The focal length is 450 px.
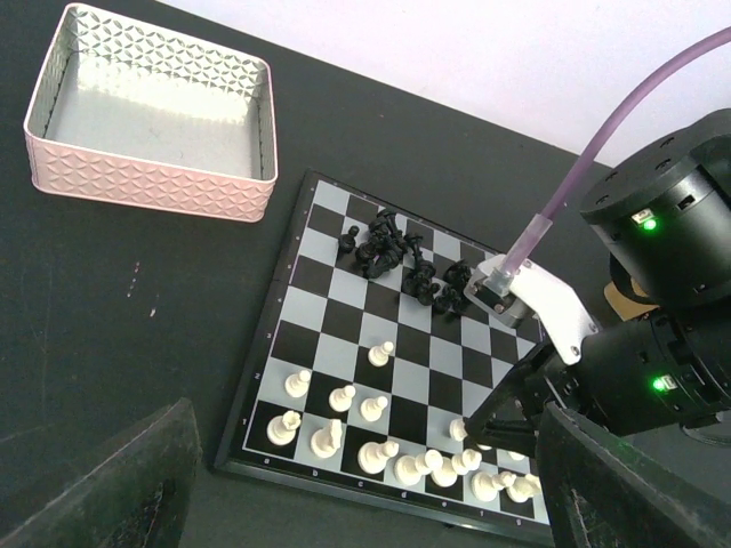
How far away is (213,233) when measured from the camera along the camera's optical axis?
364mm

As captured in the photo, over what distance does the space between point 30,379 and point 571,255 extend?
1.866 ft

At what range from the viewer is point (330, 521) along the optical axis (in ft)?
0.926

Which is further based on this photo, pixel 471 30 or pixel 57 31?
pixel 471 30

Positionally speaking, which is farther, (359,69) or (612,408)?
(359,69)

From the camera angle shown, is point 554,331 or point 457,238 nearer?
point 554,331

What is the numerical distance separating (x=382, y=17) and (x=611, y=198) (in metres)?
0.500

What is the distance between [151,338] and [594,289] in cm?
50.2

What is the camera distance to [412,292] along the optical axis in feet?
1.293

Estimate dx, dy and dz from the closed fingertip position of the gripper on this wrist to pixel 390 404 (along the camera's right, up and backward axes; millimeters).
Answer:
(16, -61, -234)

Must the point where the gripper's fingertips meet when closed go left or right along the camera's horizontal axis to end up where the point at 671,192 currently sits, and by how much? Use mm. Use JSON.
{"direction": "right", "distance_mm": 118}

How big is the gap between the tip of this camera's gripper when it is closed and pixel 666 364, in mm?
182

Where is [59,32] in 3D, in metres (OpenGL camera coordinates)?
(-0.245, 0.195, -0.353)

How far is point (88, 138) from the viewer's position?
1.182 ft

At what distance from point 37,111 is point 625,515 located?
0.403 m

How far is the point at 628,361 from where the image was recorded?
223 mm

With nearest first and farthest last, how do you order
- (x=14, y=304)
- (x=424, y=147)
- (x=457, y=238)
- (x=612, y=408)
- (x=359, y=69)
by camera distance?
(x=612, y=408) → (x=14, y=304) → (x=457, y=238) → (x=424, y=147) → (x=359, y=69)

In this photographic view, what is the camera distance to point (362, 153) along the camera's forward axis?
0.507 meters

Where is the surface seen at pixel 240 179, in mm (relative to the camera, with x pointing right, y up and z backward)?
(-97, 75, -343)

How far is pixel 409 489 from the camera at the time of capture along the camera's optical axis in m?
0.301

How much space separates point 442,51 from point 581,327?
50.6 cm

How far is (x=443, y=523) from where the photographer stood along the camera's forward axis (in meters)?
0.312

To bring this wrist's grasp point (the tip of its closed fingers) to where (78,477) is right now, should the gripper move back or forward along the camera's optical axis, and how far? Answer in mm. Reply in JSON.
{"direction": "back", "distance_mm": 33}

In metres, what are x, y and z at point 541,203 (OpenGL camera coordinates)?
(0.241, 0.101, -0.617)

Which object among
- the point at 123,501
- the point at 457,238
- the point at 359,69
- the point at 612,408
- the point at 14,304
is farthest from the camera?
the point at 359,69

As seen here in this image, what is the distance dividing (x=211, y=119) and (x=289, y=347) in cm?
24.9

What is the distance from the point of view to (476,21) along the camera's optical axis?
23.39 inches
